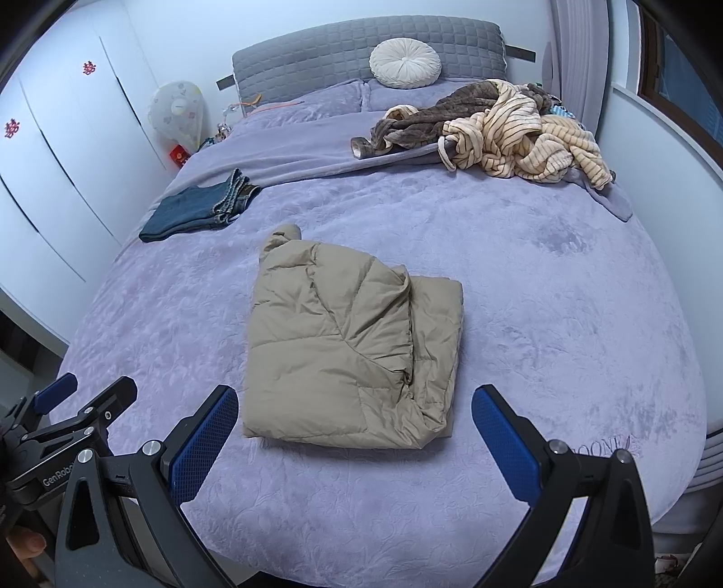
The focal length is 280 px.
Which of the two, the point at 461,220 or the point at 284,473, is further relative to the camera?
the point at 461,220

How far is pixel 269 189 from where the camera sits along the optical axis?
2.354ft

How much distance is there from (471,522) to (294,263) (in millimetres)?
421

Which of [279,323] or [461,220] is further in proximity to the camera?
[461,220]

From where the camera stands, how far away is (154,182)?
4.816ft

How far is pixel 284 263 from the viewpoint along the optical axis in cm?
38.6

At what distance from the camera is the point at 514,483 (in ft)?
0.21

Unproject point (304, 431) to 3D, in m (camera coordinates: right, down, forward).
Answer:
(-0.055, 0.135, 0.269)

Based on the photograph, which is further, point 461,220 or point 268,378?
point 461,220

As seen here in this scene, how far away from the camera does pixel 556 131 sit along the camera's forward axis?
489mm

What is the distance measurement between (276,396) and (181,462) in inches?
9.32

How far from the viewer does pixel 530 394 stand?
0.31 m

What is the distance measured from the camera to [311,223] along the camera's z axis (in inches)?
23.16

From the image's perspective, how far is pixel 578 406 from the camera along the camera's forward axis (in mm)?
275

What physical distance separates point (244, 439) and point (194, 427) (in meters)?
0.33

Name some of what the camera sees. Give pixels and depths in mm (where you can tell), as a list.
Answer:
- plush lavender bedspread (565,326): 350 mm
- headboard (362,50)

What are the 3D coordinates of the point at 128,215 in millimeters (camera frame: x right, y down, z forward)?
(-1505, -597, 1274)

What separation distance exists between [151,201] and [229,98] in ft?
3.02
